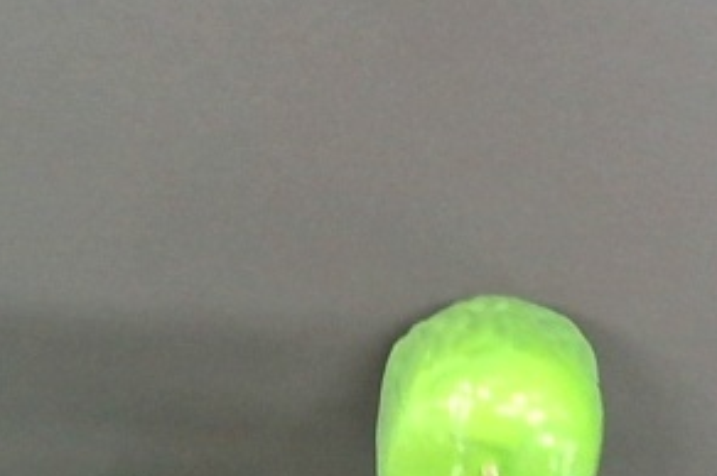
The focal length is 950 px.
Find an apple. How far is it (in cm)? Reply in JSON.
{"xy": [489, 430], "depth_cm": 26.1}
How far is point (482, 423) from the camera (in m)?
0.261
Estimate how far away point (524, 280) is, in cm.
32.4
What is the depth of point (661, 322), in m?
0.325
